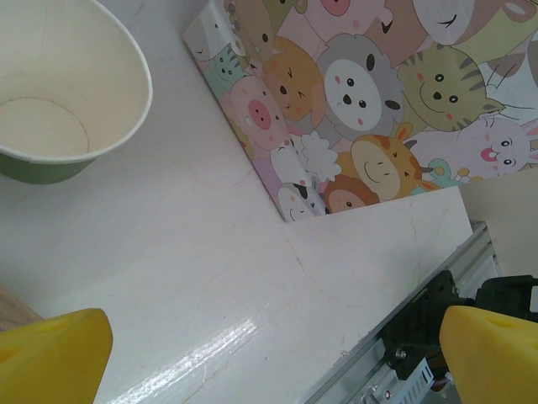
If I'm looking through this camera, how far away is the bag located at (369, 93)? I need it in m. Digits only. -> 0.225
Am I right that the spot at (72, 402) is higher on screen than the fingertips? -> no
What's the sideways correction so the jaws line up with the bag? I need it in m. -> 0.065 to the right
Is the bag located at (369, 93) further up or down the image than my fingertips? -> up
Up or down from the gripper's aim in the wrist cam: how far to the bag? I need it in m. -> 0.041 up
